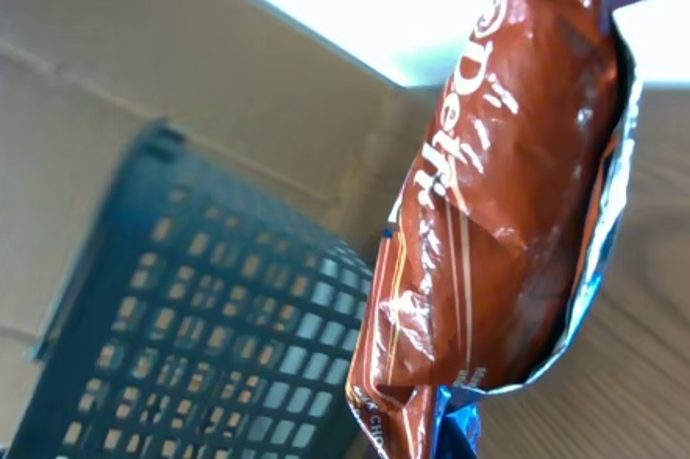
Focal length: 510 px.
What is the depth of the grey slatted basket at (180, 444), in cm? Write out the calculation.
Actual size ≈ 28.3 cm
Edges: (49, 324), (342, 454)
Apparent size = √((342 - 49)² + (454 - 324)²) = 321 px
Depth = focal length · actual size / apparent size = 510 · 28.3 / 321 = 45.0 cm
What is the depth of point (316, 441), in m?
0.489
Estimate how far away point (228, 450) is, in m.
0.449
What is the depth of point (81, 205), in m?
0.754
